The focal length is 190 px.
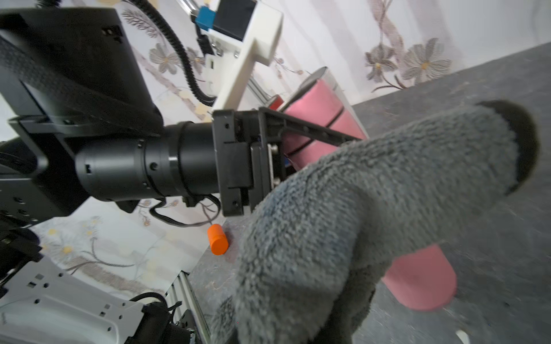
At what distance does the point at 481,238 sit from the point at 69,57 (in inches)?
15.52

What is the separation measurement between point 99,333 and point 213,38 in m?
0.467

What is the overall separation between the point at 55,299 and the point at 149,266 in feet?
1.391

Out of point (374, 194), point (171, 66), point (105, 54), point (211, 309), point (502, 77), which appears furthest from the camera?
point (171, 66)

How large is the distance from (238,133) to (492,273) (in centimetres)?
29.4

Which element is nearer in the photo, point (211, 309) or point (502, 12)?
point (502, 12)

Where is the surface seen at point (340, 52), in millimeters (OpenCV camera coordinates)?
(184, -322, 583)

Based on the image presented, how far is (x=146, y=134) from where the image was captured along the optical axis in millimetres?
127

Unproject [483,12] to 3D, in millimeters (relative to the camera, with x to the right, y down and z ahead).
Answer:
(386, -274, 365)

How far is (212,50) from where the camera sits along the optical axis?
166 mm

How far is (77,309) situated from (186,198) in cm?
35.9

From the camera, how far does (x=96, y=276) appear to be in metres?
0.601

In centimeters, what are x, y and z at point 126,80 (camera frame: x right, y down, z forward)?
(-9.5, -5.0, 11.9)

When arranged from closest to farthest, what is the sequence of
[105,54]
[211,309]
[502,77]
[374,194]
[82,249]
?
[374,194]
[105,54]
[502,77]
[211,309]
[82,249]

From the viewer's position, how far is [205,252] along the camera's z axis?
0.681 metres

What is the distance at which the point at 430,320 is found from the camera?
21.5cm

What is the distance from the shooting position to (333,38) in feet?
1.861

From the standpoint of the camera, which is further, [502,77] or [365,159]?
[502,77]

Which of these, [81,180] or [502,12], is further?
[502,12]

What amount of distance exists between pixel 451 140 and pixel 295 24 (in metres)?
0.679

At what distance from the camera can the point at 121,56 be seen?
0.116 metres

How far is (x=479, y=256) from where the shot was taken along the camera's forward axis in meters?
0.220

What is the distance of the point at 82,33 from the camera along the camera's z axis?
102 mm
